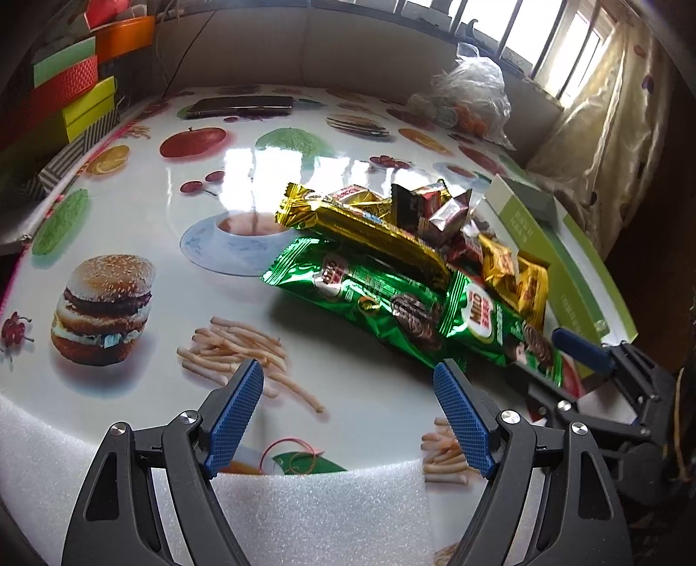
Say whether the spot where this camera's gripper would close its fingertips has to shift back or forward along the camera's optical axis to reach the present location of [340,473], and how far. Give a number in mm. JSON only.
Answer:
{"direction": "back", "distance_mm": 25}

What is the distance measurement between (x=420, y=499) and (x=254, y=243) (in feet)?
0.60

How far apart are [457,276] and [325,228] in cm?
9.6

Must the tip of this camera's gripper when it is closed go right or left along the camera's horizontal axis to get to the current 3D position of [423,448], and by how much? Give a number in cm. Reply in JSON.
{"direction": "right", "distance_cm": 4.2}

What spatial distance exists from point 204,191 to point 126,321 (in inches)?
4.96

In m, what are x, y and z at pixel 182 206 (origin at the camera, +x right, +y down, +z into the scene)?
(-0.132, -0.069, 0.179)

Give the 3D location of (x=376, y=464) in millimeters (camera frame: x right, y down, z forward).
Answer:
(15, 86, 114)

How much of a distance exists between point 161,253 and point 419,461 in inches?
8.05

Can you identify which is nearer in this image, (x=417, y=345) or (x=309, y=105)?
(x=417, y=345)

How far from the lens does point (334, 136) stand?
0.29 metres

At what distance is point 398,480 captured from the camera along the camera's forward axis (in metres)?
0.11

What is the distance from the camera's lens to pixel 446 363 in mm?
108

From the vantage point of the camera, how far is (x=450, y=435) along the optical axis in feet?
0.42

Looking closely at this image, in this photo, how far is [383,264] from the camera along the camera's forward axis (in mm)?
167

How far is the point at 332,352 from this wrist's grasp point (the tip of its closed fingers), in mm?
15

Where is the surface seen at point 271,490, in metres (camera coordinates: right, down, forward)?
(-0.034, 0.090, 0.094)

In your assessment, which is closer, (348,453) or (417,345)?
(348,453)

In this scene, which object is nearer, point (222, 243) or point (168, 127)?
point (222, 243)

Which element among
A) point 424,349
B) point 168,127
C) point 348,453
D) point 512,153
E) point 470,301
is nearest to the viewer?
point 348,453

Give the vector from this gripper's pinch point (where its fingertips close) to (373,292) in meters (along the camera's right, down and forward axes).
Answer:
(0.016, -0.035, 0.020)

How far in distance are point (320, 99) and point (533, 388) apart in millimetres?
506

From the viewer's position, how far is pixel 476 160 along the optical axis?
0.37m

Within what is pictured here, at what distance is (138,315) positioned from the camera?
0.12 m

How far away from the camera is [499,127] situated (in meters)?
0.40

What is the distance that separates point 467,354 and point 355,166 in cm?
20.9

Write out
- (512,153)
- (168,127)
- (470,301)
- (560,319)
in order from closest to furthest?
(470,301) < (560,319) < (168,127) < (512,153)

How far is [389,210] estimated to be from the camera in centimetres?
18.1
